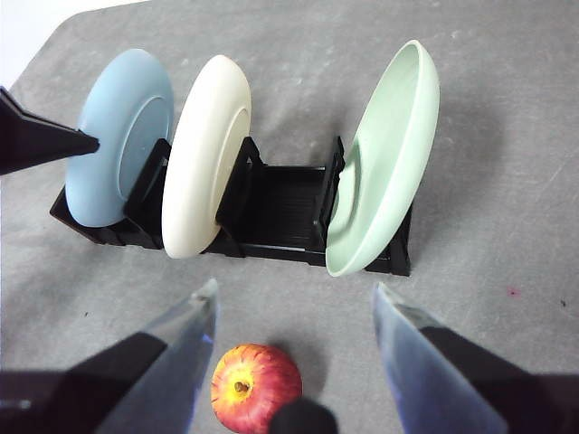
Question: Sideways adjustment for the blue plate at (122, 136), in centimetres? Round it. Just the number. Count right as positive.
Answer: -17

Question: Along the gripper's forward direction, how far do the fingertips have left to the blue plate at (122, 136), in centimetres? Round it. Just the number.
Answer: 28

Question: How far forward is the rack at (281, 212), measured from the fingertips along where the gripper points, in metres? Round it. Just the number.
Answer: 0.32

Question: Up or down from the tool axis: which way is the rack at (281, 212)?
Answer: down

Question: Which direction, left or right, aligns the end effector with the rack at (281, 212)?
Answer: left

